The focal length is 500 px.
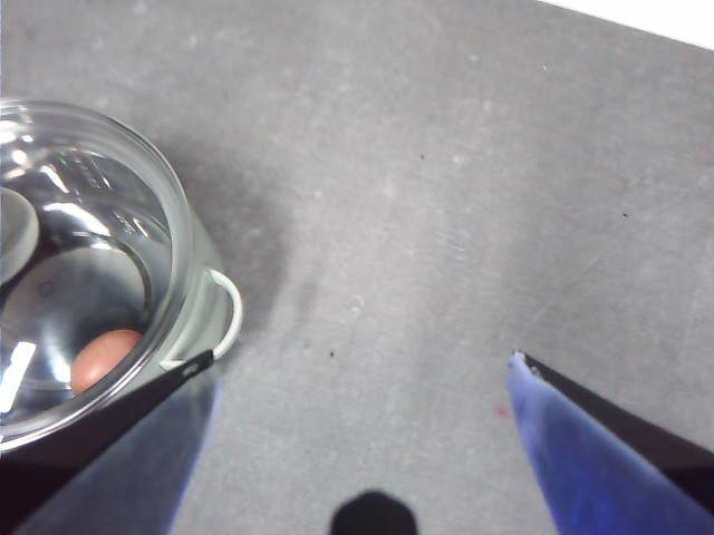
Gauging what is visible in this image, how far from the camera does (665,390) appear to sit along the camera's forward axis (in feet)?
1.523

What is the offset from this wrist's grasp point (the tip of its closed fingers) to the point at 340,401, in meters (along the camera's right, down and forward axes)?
(-0.022, 0.093, 0.304)

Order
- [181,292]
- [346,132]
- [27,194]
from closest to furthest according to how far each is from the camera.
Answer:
[181,292] → [27,194] → [346,132]

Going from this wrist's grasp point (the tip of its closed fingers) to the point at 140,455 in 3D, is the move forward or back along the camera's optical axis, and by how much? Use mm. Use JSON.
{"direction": "back", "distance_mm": 44}

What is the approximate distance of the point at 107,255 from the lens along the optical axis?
0.451m

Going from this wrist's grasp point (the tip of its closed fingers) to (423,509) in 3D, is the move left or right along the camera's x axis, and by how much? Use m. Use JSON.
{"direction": "right", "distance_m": 0.047}

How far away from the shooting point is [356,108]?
559 millimetres

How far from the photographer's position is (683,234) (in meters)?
0.530

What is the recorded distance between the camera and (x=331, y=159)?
0.531 meters

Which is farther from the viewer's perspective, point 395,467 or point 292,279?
point 292,279

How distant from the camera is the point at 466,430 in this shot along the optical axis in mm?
437

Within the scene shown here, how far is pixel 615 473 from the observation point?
0.087 metres

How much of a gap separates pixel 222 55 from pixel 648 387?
558 mm

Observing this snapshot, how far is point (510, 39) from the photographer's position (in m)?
0.616

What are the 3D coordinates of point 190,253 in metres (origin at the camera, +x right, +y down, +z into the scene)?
(-0.117, -0.008, 0.337)

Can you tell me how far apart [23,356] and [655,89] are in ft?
2.334

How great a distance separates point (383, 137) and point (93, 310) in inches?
12.96

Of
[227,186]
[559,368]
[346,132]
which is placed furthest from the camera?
[346,132]

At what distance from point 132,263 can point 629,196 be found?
1.659 feet

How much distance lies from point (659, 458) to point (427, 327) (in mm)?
390

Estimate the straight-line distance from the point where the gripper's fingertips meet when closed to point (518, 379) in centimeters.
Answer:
3.9

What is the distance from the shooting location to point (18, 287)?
42.5 cm

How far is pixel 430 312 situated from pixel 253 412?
0.182m

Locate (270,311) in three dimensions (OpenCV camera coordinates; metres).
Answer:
(-0.088, 0.042, 0.464)

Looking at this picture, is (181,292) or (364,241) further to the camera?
(364,241)

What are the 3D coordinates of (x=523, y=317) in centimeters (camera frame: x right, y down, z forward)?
(15.1, 4.9, 48.1)

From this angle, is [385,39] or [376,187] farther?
[385,39]
